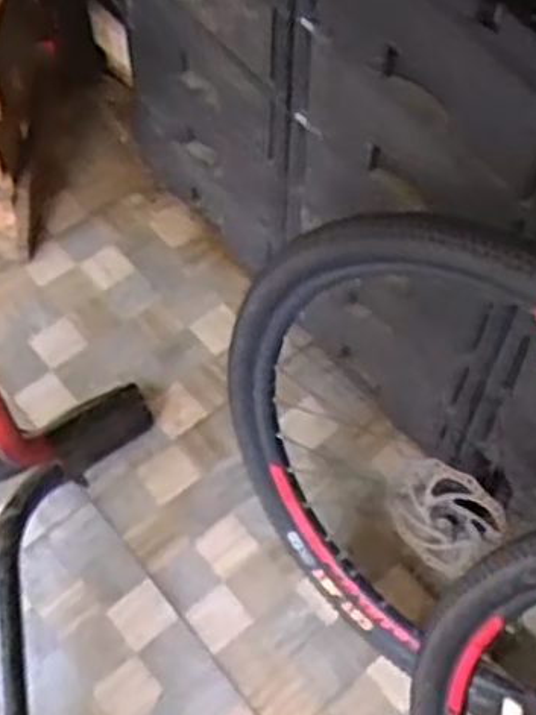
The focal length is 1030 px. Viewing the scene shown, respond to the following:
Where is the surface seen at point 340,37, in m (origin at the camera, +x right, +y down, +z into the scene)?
(0.074, -0.327, 1.021)

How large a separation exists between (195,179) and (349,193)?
0.442m

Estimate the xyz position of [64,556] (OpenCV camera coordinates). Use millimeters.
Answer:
(-265, 257, 1395)

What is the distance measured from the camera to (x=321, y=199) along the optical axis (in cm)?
126.6

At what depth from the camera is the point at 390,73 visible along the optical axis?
1.007m

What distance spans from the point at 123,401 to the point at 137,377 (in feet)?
0.352

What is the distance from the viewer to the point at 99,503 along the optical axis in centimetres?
145.2

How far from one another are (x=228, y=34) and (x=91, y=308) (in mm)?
548

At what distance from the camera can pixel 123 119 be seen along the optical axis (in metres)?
1.769

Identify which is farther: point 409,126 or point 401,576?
point 401,576

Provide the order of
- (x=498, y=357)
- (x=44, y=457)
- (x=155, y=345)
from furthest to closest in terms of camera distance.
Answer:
(x=155, y=345) > (x=44, y=457) > (x=498, y=357)

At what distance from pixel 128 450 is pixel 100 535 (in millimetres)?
124

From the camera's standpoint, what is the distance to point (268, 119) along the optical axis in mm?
1247

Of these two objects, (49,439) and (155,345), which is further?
(155,345)

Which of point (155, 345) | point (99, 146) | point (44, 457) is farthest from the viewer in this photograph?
point (99, 146)

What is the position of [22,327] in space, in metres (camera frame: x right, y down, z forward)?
(-0.368, -0.048, 1.565)

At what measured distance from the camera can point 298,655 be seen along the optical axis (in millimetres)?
1354

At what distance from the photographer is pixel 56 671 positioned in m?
1.311

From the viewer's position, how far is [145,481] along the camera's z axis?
146.3cm

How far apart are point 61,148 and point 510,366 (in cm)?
88.8

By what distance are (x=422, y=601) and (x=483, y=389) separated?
1.088 feet

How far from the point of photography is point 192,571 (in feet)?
4.594

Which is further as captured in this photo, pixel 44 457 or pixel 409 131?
pixel 44 457
